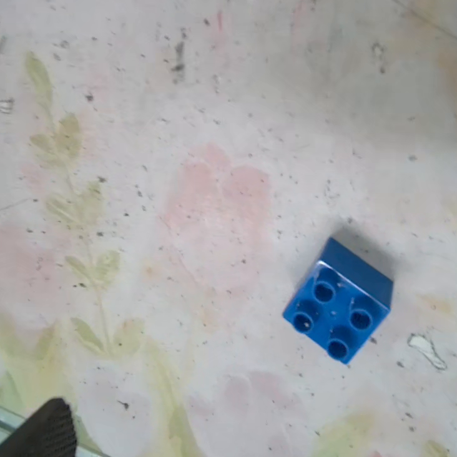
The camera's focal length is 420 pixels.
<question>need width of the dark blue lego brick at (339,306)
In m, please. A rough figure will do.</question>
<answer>Just about 0.03 m.</answer>
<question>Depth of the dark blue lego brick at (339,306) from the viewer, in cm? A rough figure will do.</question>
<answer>I'd estimate 16 cm.</answer>
